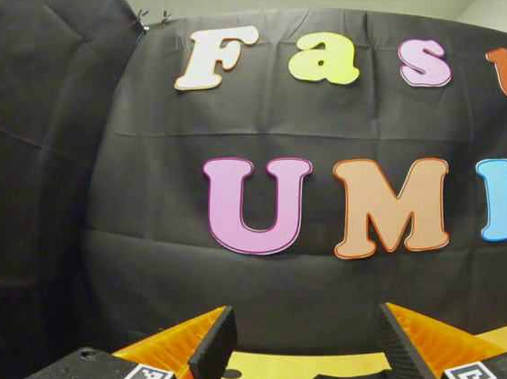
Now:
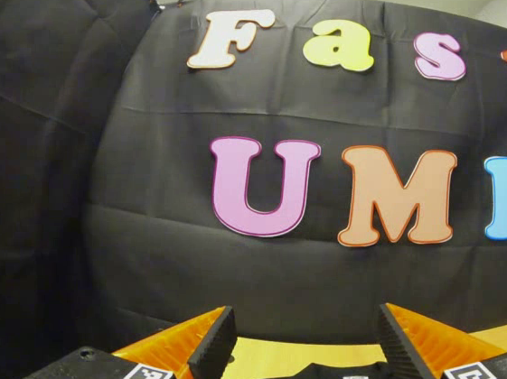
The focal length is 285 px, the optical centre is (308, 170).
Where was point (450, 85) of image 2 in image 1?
[436, 91]
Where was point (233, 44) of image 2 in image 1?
[219, 64]
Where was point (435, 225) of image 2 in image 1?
[430, 232]
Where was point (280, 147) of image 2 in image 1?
[272, 165]
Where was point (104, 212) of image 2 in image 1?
[103, 237]
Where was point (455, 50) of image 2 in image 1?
[440, 55]
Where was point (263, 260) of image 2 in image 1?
[263, 276]
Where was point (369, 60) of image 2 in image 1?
[354, 72]
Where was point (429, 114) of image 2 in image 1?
[417, 122]
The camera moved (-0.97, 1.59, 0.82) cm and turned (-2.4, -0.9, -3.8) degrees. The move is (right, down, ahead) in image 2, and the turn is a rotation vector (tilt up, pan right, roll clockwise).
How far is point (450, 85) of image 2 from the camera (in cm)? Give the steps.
Match in image 1: (436, 91)
Lens distortion: too large to triangulate
Depth ~ 80.8 cm
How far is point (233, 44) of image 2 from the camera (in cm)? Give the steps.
Match in image 1: (219, 64)
Lens distortion: too large to triangulate
Depth ~ 87.5 cm
